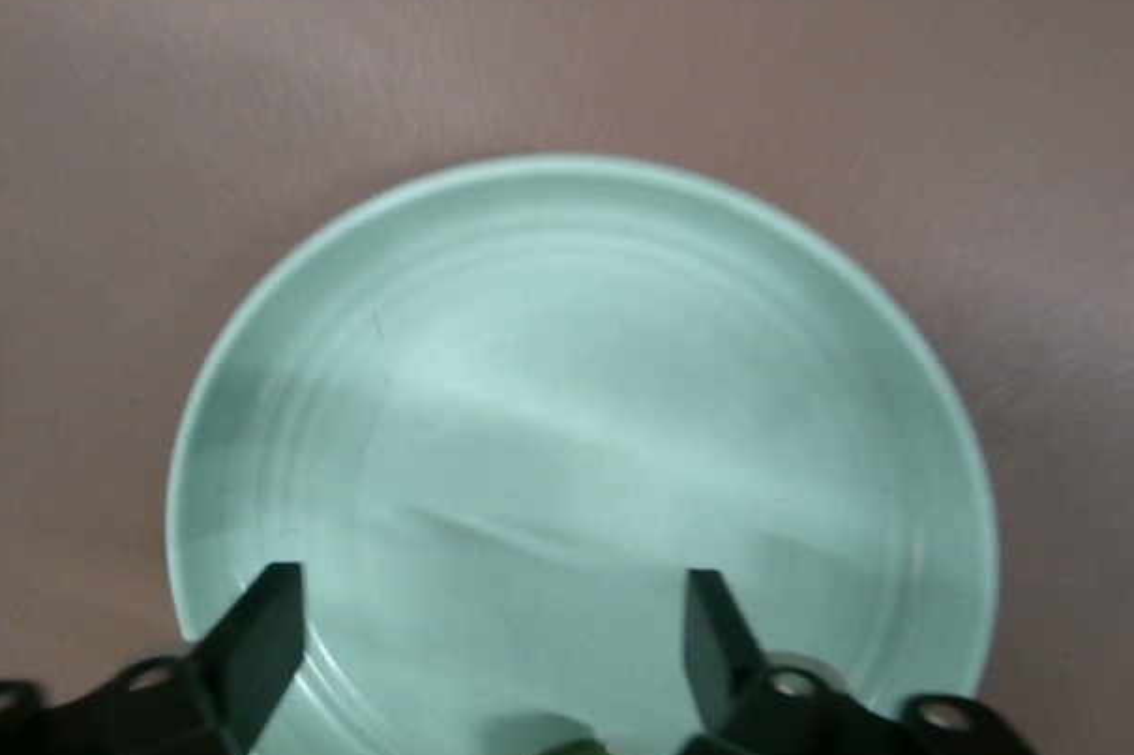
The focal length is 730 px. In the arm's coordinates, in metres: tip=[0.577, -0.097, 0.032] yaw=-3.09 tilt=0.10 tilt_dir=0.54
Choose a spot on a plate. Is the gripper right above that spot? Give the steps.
Plate: at (574, 371)
Spot straight below the gripper: (514, 550)
Gap right in the picture ≈ 0.018 m
Gap up in the picture ≈ 0.050 m
Picture right, in the arm's axes = (cos(yaw), sin(yaw)) = (cos(-3.09), sin(-3.09)) = (-0.999, -0.052)
Picture up, in the arm's axes = (-sin(yaw), cos(yaw)) = (0.052, -0.999)
Move = gap right × picture right + gap up × picture up = 0.018 × (-0.999, -0.052) + 0.050 × (0.052, -0.999) = (-0.015, -0.051) m
New position = tip + move = (0.577, -0.097) + (-0.015, -0.051) = (0.562, -0.148) m
Distance to move = √((-0.015)² + (-0.051)²) = 0.053 m
Lined up (within 0.02 m)? 0.053 ≥ 0.02, so no
